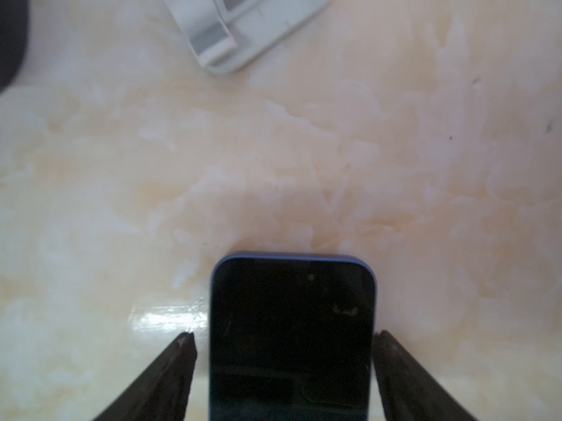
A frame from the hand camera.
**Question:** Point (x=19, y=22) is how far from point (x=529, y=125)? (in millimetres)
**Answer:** Around 233 millimetres, point to point.

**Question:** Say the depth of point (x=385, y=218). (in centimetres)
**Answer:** Approximately 10.9 centimetres.

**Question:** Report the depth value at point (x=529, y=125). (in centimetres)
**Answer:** About 10.8 centimetres.

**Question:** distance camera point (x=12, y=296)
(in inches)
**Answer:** I'd estimate 4.3 inches.

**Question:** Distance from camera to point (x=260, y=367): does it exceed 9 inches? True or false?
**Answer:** False

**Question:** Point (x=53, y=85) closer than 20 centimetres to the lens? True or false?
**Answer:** True

